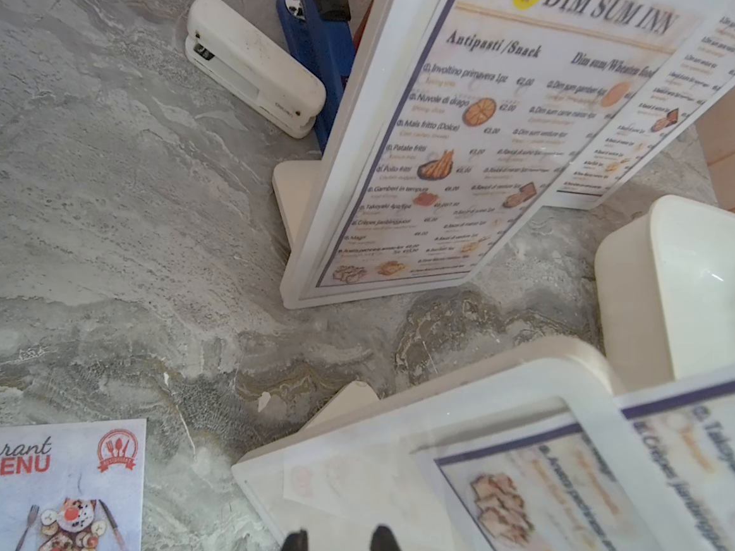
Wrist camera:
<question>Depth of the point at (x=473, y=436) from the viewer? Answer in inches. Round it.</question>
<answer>4 in.</answer>
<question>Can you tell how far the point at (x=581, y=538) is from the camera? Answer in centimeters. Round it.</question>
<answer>10 cm.</answer>
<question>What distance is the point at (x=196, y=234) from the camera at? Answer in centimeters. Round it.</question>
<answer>28 cm.</answer>
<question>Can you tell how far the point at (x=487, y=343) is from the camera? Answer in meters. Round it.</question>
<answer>0.36 m.</answer>
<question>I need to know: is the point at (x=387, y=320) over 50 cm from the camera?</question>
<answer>No.</answer>
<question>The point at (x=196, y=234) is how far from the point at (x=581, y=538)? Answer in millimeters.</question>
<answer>259 mm.</answer>
